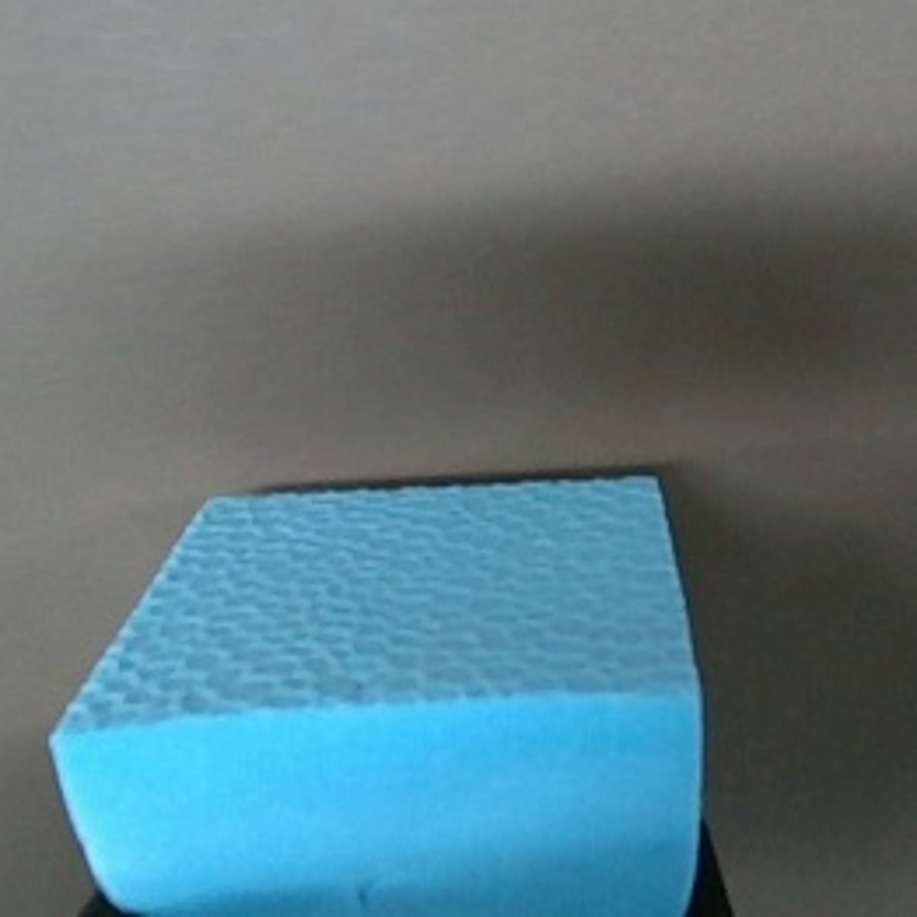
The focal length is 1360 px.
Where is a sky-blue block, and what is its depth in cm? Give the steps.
Pixel: (376, 757)
Endpoints: (90, 857), (695, 831)
Size in the image = √((695 - 90)² + (857 - 831)²) = 606 px
Actual size ≈ 5.4 cm
Distance = focal length × actual size / size in the image = 1360 × 5.4 / 606 = 12.1 cm
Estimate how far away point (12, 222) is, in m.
0.167
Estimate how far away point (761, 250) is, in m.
0.170
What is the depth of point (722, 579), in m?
0.181
